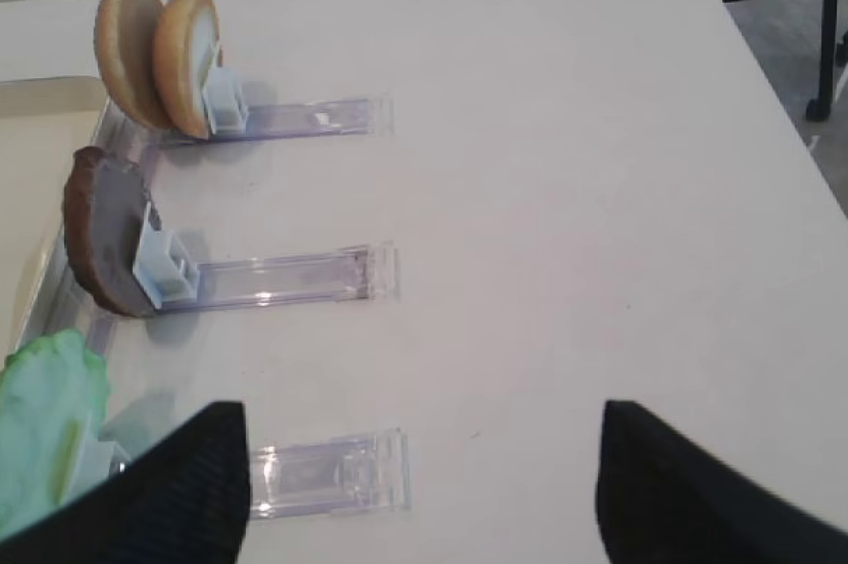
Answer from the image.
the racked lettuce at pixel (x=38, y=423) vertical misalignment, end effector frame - 7.1 cm down
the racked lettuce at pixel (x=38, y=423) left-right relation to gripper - left
